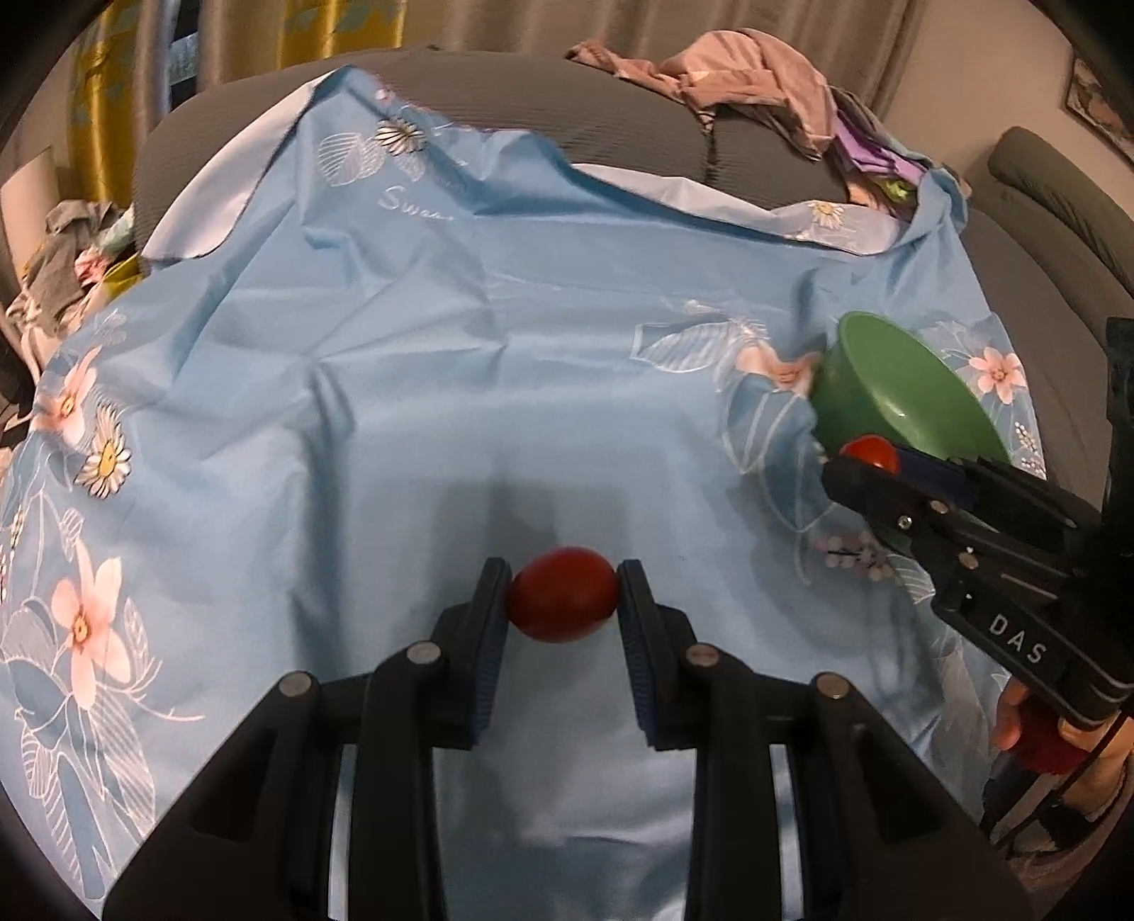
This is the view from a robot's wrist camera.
Query: Any idea how wide the small red tomato at 565,593 is?
Result: Looks like 1.1 in.
Query: I want to know how far the small red tomato at 565,593 is from the camera.
Result: Close to 4.1 in.
Query: how far away is the light blue floral cloth at 427,350 from the camera in this shot
Result: That's 8.8 in.
